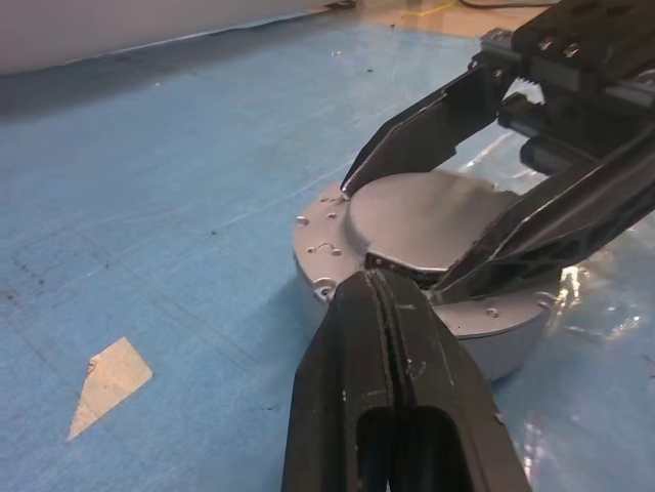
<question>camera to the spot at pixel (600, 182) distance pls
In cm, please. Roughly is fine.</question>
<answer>10 cm</answer>
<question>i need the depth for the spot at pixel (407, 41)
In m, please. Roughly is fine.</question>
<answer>0.52 m</answer>
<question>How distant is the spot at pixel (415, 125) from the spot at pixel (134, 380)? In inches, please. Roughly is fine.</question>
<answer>5 in</answer>
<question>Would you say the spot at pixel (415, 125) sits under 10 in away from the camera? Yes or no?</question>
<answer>yes</answer>
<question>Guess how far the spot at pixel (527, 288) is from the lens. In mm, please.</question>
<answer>114 mm</answer>
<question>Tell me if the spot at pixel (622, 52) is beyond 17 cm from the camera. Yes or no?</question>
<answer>no</answer>
